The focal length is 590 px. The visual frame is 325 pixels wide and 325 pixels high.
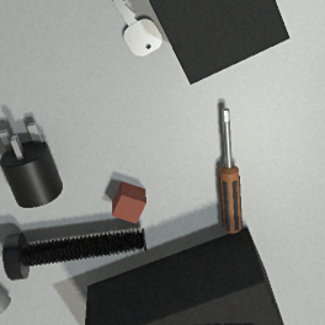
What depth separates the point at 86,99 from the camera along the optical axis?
0.448m

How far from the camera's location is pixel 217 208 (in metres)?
0.506

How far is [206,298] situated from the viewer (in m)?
0.464

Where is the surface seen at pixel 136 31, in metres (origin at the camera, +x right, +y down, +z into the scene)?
(-0.019, -0.094, 0.421)

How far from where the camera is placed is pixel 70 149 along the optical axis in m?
0.469

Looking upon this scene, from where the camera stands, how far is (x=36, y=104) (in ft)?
1.469

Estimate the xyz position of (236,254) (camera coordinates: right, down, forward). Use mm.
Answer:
(62, 76, 492)

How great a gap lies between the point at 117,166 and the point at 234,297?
13.9 cm

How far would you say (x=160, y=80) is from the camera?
0.445m

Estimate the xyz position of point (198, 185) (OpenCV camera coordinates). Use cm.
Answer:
(3.0, 1.9, 49.3)

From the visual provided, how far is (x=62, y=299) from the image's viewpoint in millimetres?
544

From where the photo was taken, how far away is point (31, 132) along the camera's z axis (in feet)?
1.467

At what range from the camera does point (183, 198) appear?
0.499 m
